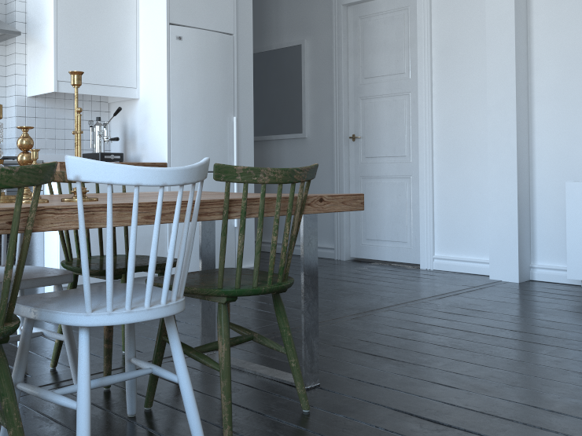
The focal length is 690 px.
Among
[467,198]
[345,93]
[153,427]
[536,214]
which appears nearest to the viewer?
[153,427]

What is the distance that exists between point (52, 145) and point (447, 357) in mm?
3016

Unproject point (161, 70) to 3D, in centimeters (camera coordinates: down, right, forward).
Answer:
(-99, -87, 454)

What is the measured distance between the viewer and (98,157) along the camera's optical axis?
14.7ft

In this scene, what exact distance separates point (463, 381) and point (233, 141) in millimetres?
2731

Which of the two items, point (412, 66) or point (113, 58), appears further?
point (412, 66)

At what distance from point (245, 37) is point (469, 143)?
1.95 m

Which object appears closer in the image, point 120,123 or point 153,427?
point 153,427

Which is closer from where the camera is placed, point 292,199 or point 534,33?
point 292,199

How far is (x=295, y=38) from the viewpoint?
6.73 metres

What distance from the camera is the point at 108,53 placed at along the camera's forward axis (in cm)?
453

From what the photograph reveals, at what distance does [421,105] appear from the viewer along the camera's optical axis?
5.77 metres

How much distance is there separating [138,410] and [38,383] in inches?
20.3

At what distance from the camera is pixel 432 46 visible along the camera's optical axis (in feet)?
18.7

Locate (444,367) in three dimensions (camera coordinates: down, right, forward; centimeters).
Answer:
(60, 62, 292)

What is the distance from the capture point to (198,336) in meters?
3.43

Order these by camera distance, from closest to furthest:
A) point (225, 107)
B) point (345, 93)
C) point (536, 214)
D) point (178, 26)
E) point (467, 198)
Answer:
point (178, 26), point (225, 107), point (536, 214), point (467, 198), point (345, 93)

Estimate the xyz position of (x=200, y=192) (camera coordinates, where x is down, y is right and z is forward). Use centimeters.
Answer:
(-7, -26, 196)

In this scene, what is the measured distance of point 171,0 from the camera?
177 inches

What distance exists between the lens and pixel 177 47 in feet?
14.9

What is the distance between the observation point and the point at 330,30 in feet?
21.1

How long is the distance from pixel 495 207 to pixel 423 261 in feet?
2.90

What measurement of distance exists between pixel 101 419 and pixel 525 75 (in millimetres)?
4073
